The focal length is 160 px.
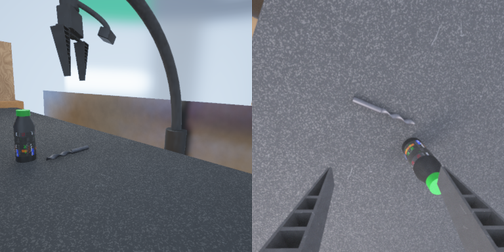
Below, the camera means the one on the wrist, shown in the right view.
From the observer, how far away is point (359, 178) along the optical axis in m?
0.36

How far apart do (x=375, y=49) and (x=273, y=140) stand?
10.37 inches

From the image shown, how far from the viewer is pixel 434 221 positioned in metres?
0.44

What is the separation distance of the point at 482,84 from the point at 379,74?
0.21 meters

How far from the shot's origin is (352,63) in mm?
278

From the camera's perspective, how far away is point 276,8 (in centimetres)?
23.7

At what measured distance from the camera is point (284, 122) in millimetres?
297

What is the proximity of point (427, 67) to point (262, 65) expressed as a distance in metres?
0.29

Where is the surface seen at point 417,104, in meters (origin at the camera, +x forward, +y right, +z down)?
(0.319, 0.078, -0.044)

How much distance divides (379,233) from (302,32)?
499mm

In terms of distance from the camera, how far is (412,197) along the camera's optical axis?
0.40 meters

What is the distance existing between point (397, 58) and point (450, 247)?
558 mm

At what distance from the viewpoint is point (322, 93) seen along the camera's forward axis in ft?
0.95

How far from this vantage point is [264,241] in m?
0.39

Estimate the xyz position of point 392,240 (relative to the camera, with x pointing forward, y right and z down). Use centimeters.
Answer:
(44.8, 4.0, 32.3)

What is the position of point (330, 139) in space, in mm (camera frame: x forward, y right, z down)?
(321, -99, 27)

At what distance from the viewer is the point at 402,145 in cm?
34.5
